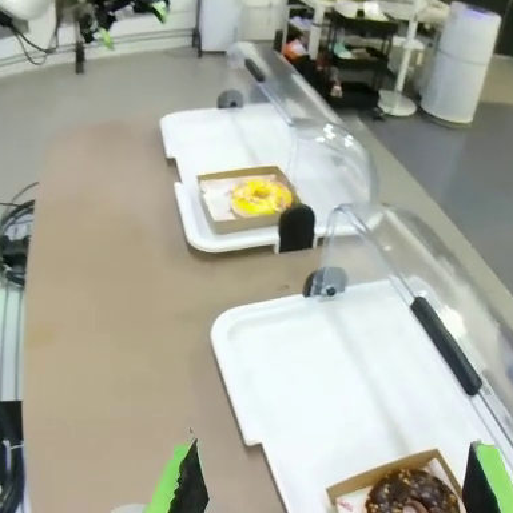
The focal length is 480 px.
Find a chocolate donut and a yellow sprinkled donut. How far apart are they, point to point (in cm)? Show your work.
Chocolate donut: at (410, 506), depth ≈ 43.5 cm
Yellow sprinkled donut: at (259, 197), depth ≈ 73.4 cm
Gap across the image ≈ 41.5 cm
Depth gap = 73.4 - 43.5 = 29.9 cm
Straight-line distance = √(gap across the image² + depth gap²) = √(41.5² + 29.9²) = 51.1 cm
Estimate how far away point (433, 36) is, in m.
3.221
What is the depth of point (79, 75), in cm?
326.0
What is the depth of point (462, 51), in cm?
285.9
